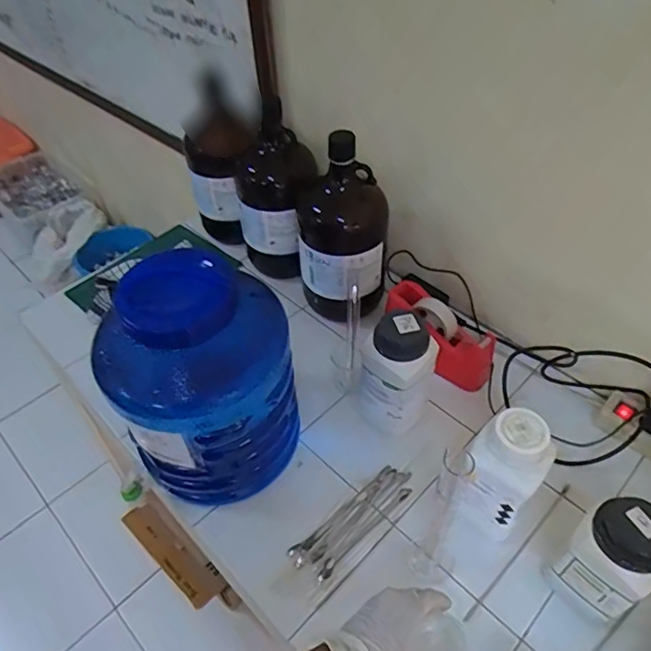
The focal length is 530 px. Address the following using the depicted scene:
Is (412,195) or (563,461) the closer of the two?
(563,461)

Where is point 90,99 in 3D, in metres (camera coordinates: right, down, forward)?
(-0.838, -0.805, 1.876)

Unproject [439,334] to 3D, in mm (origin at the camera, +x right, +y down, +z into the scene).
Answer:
(194, 15, 889)

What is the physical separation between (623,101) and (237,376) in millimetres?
654

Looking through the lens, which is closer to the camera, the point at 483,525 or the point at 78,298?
the point at 483,525

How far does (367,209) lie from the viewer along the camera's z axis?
33.25 inches

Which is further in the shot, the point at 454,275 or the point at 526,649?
the point at 454,275

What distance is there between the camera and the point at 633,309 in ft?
2.649

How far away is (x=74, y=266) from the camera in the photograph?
2.029m

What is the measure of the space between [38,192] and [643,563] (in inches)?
107.85

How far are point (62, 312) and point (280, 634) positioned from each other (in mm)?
750

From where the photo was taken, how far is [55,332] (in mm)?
1076

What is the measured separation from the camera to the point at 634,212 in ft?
2.571

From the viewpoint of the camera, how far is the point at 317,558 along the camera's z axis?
0.700 meters

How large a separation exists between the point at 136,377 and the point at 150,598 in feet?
3.716

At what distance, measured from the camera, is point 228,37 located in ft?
3.332

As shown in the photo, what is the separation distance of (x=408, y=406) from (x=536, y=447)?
0.259 meters

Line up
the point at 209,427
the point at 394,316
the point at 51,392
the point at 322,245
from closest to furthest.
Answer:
the point at 209,427 → the point at 394,316 → the point at 322,245 → the point at 51,392

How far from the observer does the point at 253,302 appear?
64.2cm

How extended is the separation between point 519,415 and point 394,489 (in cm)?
24.4

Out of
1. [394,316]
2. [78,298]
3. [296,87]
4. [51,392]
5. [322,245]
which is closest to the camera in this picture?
[394,316]

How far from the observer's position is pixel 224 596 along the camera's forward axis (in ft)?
4.171

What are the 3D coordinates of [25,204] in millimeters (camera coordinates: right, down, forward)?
(-1401, -564, 2453)
